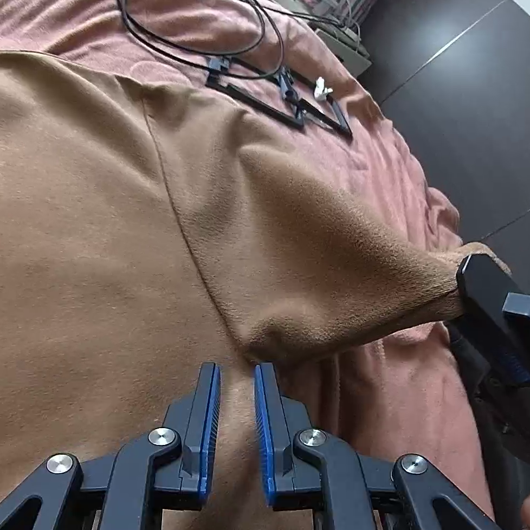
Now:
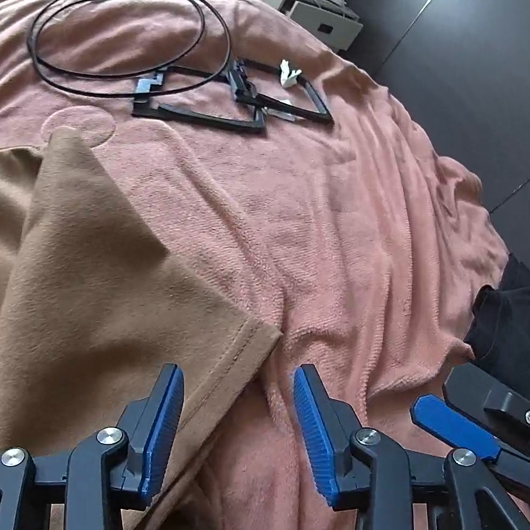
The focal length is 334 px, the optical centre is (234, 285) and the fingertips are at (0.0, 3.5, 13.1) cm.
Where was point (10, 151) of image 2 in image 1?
[113, 75]
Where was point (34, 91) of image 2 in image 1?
[121, 38]
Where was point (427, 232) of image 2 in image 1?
[419, 237]
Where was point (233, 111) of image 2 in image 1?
[281, 107]
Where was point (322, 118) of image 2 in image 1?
[345, 131]
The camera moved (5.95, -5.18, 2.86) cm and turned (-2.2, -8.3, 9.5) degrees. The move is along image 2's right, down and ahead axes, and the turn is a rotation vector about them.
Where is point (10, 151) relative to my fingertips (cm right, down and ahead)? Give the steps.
In image 1: (113, 75)
Lens distortion: too large to triangulate
Estimated depth ≈ 16.0 cm
Right of the camera ≈ -13.9 cm
Down from the camera ≈ -8.3 cm
Offset = (right, down, depth) - fingertips = (-13.9, -8.3, 16.0) - (0.0, 3.5, 13.1) = (-13.9, -11.8, 2.9) cm
Would closing now pinch that exact spot? no
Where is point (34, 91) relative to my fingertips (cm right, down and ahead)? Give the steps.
In image 1: (121, 38)
Lens distortion: too large to triangulate
Estimated depth ≈ 20.0 cm
Right of the camera ≈ -16.1 cm
Down from the camera ≈ -15.7 cm
Offset = (right, down, depth) - fingertips = (-16.1, -15.7, 20.0) - (0.0, 3.5, 13.1) = (-16.1, -19.2, 6.9) cm
Would closing now pinch that exact spot? no
